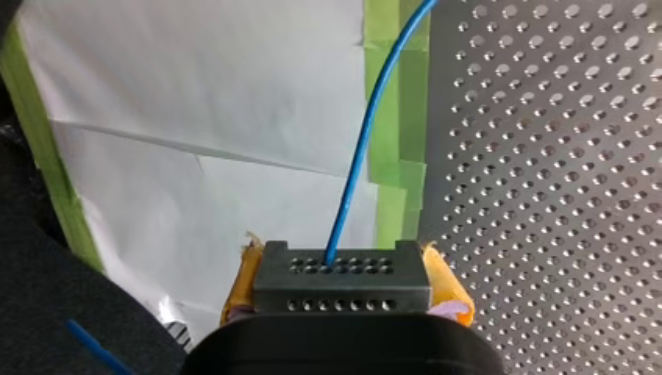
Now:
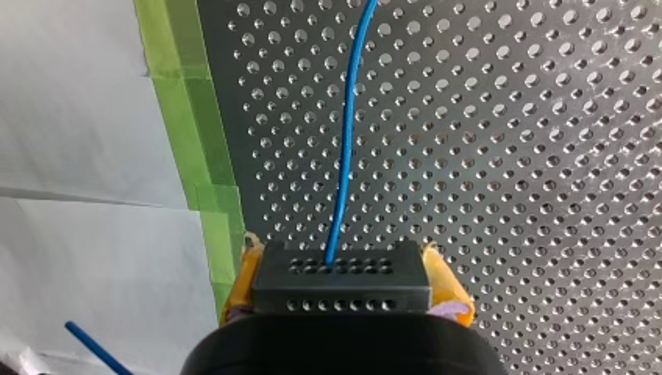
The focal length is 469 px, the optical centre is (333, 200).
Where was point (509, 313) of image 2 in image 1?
out of view
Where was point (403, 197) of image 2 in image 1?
[612, 192]
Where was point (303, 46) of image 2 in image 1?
[541, 22]
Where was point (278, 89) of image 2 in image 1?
[499, 66]
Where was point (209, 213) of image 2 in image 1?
[388, 187]
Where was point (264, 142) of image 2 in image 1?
[467, 121]
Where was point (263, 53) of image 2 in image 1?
[492, 28]
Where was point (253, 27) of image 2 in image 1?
[489, 1]
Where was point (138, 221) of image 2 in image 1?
[311, 188]
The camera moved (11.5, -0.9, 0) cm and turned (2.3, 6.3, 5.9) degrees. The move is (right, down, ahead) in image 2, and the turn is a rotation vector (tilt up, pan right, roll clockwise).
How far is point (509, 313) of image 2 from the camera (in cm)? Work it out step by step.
Match in image 1: out of view, so can't triangulate
Depth: about 42.1 cm
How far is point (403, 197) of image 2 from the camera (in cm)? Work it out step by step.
Match in image 1: (612, 192)
Lens distortion: small
With the camera's turn undone = (612, 192) rotated by (-2.3, -6.3, -5.9) degrees = (545, 186)
Disparity in x = 545 - 403 = 142 px
Pixels from centre = 545 - 333 = 212 px
Depth = (focal length * move right - pixels from centre * move ahead) / disparity = (469 * 11.5 - 212 * 0) / 142 = (5393.5 - 0) / 142 = 5393.5 / 142 = 38.0 cm
